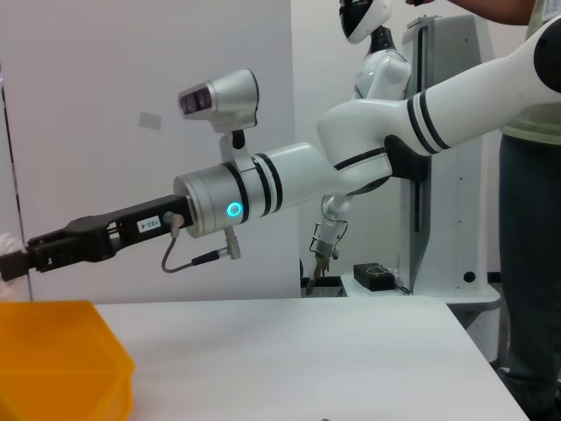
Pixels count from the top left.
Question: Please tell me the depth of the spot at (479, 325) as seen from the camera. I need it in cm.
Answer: 201.4 centimeters

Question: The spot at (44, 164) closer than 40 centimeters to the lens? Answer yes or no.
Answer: no

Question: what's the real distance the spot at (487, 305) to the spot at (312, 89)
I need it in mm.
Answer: 1205 millimeters

